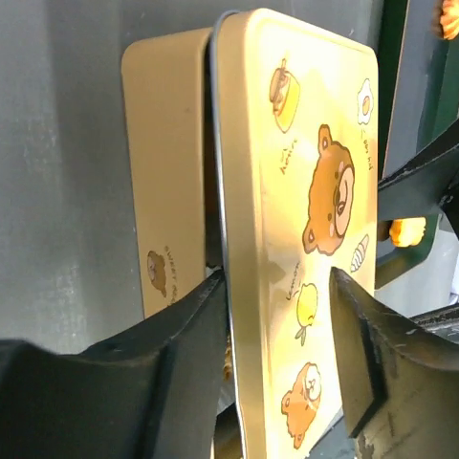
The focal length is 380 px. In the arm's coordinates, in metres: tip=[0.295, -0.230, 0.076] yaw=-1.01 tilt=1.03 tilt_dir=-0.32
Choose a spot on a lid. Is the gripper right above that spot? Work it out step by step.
Lid: pixel (296, 95)
Where the gripper would land: (277, 278)
Offset right in the image: about 0.008 m
Offset up in the image: about 0.068 m
Image right, in the arm's axes = (cos(yaw), sin(yaw)) = (cos(-1.01), sin(-1.01)) = (0.532, -0.847)
Image up, in the arm's axes = (-sin(yaw), cos(yaw)) = (0.847, 0.532)
Move = offset right * image right + offset up * image up = 0.008 * (0.532, -0.847) + 0.068 * (0.847, 0.532) = (0.062, 0.029) m
Target = tip + move = (0.295, -0.230) + (0.062, 0.029) = (0.357, -0.201) m
Distance to move = sqrt(0.062^2 + 0.029^2) = 0.068 m
Lined up (within 0.02 m)? 0.068 >= 0.02, so no
